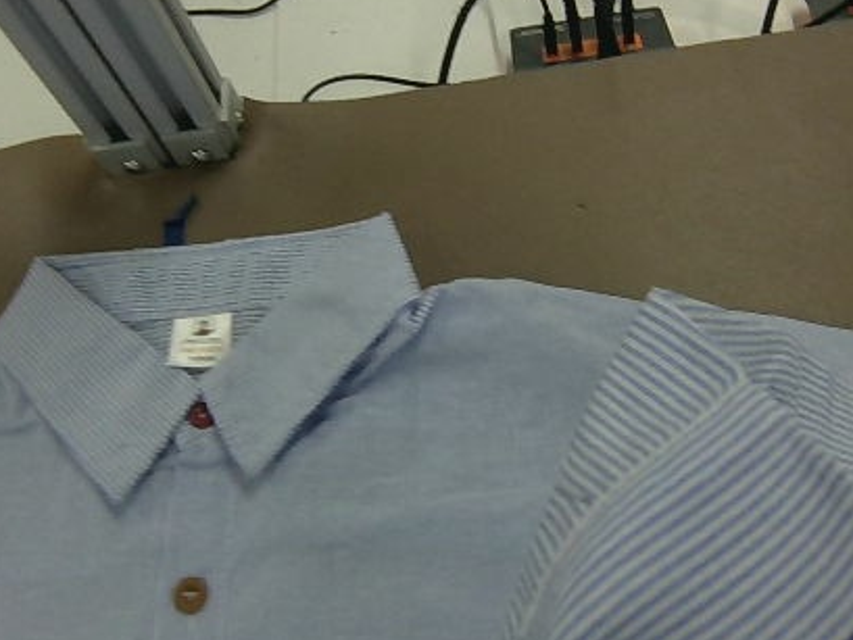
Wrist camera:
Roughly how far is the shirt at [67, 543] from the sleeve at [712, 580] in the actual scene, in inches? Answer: 11.5 inches.
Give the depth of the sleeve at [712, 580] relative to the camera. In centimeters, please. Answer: 16.4 centimeters.
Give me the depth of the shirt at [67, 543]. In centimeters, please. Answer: 37.3 centimeters.
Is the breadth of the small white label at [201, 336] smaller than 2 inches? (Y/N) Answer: Y.
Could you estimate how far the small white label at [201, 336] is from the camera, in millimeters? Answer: 410 millimeters.
